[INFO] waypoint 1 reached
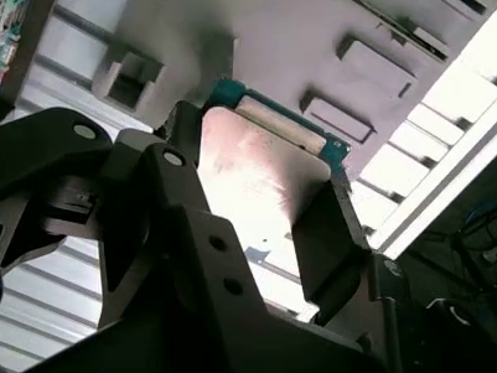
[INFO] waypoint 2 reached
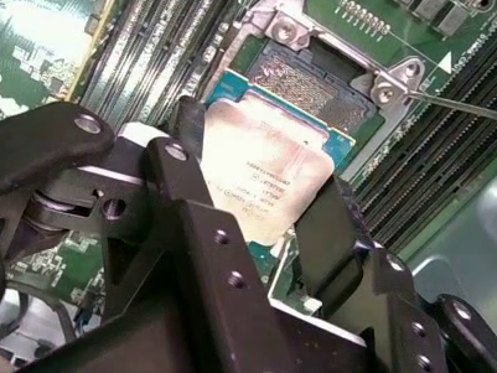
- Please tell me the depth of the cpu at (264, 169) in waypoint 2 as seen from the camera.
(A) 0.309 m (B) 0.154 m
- (B) 0.154 m
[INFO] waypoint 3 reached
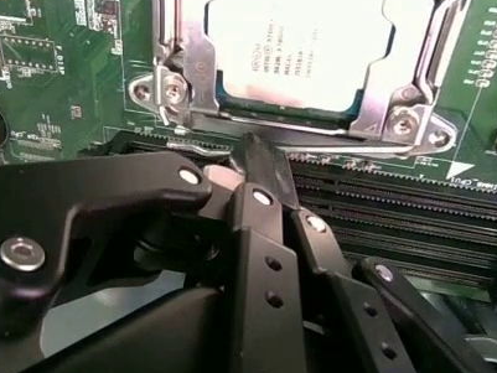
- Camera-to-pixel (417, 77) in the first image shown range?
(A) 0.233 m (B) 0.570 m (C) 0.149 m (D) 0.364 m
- (D) 0.364 m
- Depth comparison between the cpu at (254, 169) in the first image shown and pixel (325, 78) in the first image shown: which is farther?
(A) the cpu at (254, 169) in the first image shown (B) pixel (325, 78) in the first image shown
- (B) pixel (325, 78) in the first image shown
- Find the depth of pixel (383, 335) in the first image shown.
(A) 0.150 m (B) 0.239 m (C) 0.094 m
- (C) 0.094 m
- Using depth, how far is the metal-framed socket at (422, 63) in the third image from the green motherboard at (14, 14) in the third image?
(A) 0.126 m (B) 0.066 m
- (A) 0.126 m
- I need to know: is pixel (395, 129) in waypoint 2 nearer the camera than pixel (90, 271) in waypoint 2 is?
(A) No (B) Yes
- (B) Yes
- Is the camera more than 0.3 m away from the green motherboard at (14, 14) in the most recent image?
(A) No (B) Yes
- (A) No
